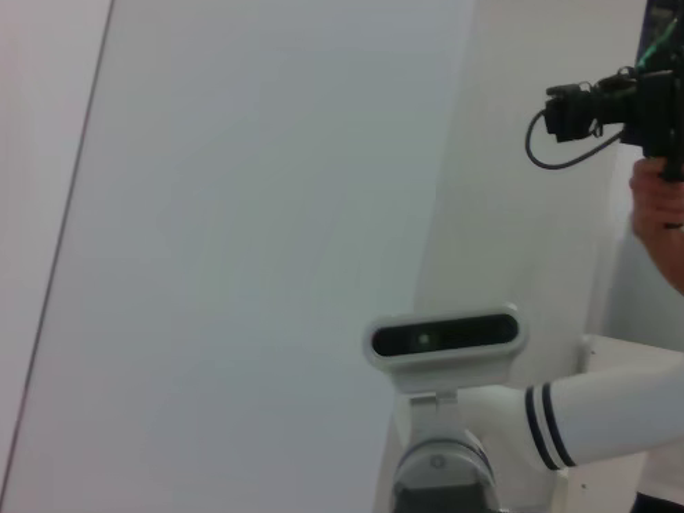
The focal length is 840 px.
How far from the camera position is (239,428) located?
2.847 feet

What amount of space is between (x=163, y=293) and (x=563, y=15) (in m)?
1.260

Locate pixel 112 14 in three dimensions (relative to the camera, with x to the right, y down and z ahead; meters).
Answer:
(-0.248, -0.262, 0.919)

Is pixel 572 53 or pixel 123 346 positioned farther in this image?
pixel 572 53

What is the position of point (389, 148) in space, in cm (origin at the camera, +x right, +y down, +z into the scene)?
(5.1, -11.7, 90.8)

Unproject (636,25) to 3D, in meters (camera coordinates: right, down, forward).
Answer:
(0.622, -0.489, 1.803)

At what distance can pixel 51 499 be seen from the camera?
85.8 centimetres

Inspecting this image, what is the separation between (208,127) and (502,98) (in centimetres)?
103.7

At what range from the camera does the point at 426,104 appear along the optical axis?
0.913m

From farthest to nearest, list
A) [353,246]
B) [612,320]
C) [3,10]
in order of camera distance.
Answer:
1. [612,320]
2. [353,246]
3. [3,10]

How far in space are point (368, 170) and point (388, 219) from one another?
0.191 ft

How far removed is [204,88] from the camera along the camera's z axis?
0.914 metres

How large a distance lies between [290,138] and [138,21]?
8.20 inches

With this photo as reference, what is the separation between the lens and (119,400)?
2.857 ft

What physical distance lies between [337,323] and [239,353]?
0.107m

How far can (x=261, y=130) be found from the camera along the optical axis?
91.0 cm

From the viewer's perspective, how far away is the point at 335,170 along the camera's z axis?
35.62 inches

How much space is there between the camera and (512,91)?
1804 mm

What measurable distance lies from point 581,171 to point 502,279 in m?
0.284

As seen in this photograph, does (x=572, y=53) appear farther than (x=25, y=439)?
Yes

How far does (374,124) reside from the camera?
0.910m

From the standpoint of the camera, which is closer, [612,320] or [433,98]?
[433,98]

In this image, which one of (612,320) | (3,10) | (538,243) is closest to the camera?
(3,10)
